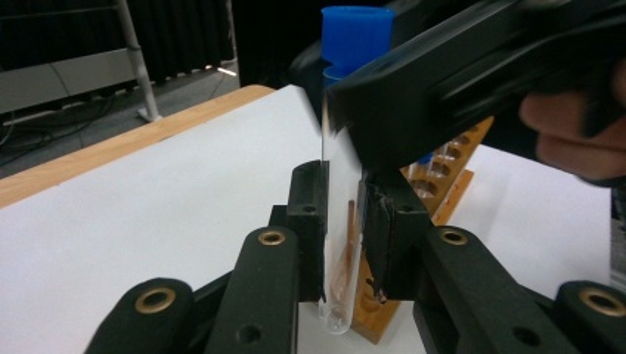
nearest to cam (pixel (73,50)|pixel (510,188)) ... pixel (510,188)
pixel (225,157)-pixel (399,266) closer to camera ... pixel (399,266)
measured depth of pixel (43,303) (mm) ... 242
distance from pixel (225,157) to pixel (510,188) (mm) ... 348
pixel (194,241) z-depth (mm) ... 296
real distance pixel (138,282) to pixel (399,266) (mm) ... 253
